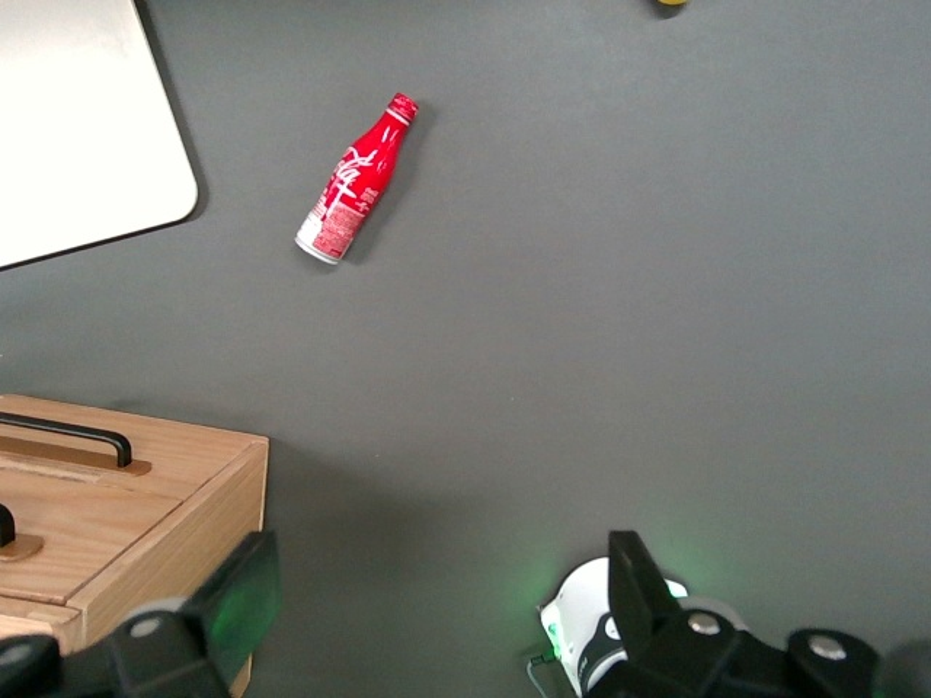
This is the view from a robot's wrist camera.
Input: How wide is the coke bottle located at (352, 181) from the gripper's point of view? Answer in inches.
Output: 2.1 in.
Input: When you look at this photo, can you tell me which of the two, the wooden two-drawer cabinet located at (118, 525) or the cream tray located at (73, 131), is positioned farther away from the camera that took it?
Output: The cream tray.
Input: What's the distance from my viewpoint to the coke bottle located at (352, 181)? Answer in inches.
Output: 22.2 in.
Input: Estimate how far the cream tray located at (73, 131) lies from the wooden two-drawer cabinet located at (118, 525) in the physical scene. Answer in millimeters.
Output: 441 mm.
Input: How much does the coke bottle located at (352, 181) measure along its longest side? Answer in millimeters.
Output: 188 mm.
